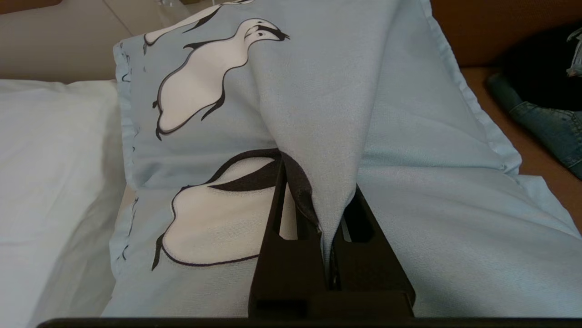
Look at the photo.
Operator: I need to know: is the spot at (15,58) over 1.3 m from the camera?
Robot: no
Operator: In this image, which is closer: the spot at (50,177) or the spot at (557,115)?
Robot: spot at (557,115)
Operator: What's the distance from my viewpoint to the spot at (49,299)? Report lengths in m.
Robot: 0.525
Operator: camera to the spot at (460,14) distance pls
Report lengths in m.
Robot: 0.533
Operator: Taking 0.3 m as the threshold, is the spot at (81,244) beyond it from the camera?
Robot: yes
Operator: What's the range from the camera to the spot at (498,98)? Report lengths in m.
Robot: 0.603
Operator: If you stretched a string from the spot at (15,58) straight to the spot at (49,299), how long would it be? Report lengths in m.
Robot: 0.639
